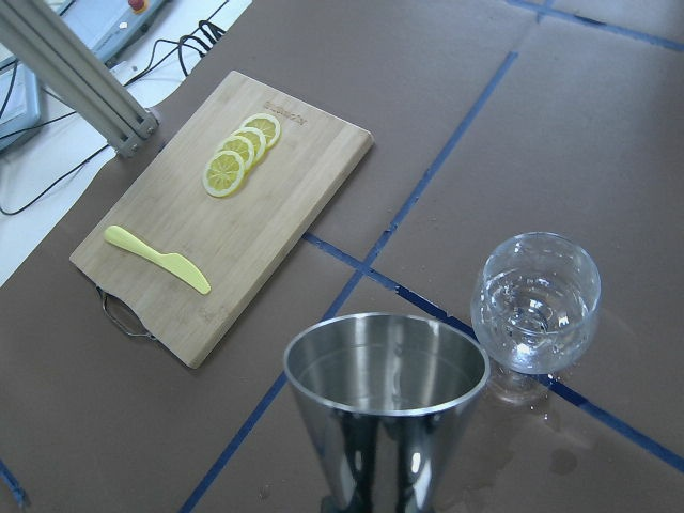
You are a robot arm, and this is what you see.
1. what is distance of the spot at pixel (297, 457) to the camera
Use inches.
about 18in
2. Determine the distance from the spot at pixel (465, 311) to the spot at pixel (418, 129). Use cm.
about 23cm
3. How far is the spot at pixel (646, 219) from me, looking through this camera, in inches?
about 19in
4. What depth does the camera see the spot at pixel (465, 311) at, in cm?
about 48cm
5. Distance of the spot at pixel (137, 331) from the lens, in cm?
about 56cm
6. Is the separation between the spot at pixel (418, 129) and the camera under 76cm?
yes
